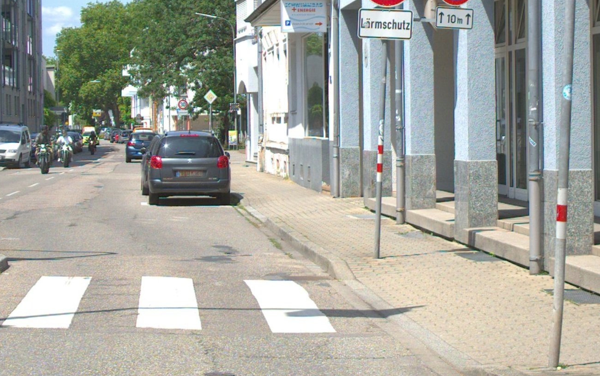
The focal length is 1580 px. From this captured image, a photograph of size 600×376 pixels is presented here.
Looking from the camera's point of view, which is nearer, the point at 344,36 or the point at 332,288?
the point at 332,288

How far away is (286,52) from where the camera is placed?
47284mm

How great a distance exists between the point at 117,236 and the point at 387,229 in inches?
153

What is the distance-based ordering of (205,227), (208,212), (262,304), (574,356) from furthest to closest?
(208,212), (205,227), (262,304), (574,356)

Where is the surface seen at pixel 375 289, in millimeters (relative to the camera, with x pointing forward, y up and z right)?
(15460, -979, 729)

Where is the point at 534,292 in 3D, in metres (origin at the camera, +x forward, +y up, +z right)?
(14.28, -0.93, 2.10)

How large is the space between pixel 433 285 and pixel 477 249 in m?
3.34

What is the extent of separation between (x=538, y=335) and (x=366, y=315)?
7.15 ft

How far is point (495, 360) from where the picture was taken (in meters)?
10.8

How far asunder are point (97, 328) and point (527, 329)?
329 cm

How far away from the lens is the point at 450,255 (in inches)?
708

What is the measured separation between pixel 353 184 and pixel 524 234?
12.9 meters

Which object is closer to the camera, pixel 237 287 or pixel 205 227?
pixel 237 287

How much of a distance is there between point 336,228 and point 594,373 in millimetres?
13828

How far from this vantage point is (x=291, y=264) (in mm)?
18304

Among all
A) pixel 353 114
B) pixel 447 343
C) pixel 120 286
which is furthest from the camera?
pixel 353 114

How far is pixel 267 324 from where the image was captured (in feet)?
41.8

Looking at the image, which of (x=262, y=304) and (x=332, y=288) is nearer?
(x=262, y=304)

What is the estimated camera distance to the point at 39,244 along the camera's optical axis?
20.1 m

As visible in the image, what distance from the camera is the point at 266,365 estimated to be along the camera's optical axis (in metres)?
10.5

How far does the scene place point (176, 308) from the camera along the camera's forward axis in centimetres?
1358

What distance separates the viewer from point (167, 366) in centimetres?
1027

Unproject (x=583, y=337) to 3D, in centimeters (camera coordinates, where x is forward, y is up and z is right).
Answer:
(1136, -105, 202)
